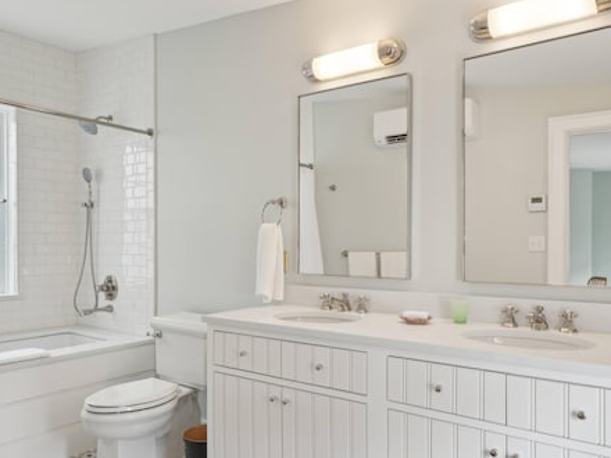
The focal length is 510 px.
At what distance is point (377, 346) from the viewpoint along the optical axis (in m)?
1.77

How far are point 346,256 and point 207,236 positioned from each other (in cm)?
96

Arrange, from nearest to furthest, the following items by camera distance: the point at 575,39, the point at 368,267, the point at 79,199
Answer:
the point at 575,39
the point at 368,267
the point at 79,199

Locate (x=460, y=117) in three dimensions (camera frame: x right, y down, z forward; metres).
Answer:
(0.66, -0.48, 2.20)

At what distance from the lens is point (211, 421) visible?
2.23 metres

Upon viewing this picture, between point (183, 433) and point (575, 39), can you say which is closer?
point (575, 39)

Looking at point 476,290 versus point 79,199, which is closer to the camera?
point 476,290

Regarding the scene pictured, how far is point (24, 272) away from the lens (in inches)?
137

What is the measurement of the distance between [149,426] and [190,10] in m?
2.26

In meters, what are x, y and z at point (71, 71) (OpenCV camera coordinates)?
(-1.71, -1.15, 3.77)

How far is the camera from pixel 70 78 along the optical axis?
3765 mm

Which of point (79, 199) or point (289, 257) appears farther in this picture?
point (79, 199)

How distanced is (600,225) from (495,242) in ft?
1.26

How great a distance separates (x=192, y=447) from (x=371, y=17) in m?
2.26

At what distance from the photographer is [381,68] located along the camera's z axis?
243 centimetres

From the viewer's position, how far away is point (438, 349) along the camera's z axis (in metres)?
1.62

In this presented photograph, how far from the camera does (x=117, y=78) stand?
3.56 metres

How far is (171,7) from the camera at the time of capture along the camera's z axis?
9.57 ft

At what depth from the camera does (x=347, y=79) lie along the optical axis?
255cm

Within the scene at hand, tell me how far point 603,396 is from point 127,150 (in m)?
3.12

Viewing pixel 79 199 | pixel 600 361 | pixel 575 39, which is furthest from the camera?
pixel 79 199

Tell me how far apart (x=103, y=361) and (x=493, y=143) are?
246 cm

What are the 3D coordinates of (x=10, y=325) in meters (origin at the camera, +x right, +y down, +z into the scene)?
(-1.99, 0.65, 3.39)
